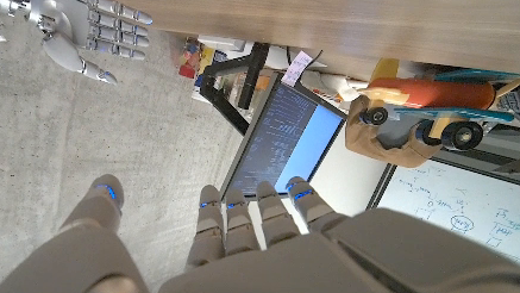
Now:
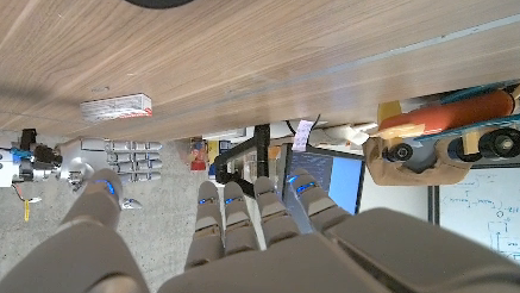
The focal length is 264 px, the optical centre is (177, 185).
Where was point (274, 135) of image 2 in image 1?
[270, 63]
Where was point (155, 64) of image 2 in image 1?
out of view
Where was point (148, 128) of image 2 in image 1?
[140, 1]
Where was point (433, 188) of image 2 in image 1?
[391, 167]
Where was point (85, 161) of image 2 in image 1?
[61, 8]
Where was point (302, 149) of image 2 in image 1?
[291, 84]
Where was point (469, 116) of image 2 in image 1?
[451, 100]
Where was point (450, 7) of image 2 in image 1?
out of view
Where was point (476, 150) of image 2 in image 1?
[439, 135]
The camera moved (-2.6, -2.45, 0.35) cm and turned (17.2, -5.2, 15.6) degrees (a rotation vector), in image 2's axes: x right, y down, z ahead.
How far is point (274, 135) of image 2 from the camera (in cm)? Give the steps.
In image 1: (270, 63)
Lens distortion: small, but non-square pixels can throw off triangulation
Depth ≈ 89.1 cm
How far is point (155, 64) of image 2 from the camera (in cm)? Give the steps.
In image 1: out of view, so can't triangulate
Depth ≈ 36.4 cm
